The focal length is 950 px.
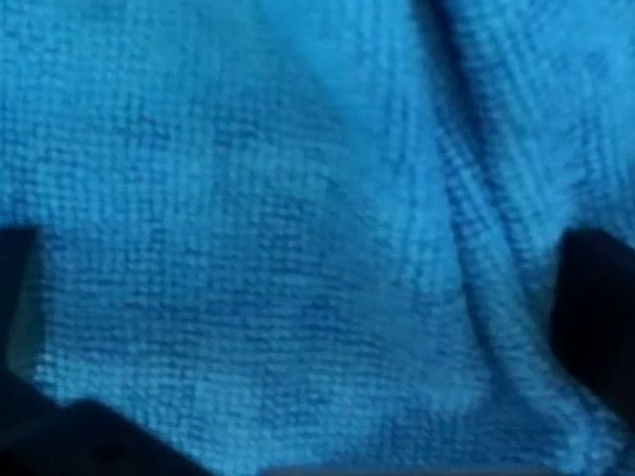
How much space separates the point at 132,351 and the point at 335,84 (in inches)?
2.36

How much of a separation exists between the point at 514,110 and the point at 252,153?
0.139 feet

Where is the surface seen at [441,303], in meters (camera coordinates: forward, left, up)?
(0.165, -0.020, -0.011)

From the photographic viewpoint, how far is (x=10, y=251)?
0.14 metres

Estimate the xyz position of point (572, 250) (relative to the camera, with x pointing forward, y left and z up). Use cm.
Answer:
(16.4, -4.0, -0.2)

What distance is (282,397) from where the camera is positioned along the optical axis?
0.18 m

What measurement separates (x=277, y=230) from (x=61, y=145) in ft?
0.13

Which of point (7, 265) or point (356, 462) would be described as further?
point (356, 462)

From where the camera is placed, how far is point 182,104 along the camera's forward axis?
161 millimetres

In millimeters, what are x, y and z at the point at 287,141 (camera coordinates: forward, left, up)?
(163, 5, 17)

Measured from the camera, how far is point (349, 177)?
16.3 cm

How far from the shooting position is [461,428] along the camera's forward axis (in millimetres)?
181

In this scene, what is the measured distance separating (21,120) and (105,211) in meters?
0.02

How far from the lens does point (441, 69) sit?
0.504ft

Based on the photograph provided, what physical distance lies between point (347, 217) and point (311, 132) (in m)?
0.02

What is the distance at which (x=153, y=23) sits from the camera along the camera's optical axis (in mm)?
157

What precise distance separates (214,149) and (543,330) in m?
0.06

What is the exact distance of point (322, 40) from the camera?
148 mm

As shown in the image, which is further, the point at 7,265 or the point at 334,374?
the point at 334,374

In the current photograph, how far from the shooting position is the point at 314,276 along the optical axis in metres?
0.17
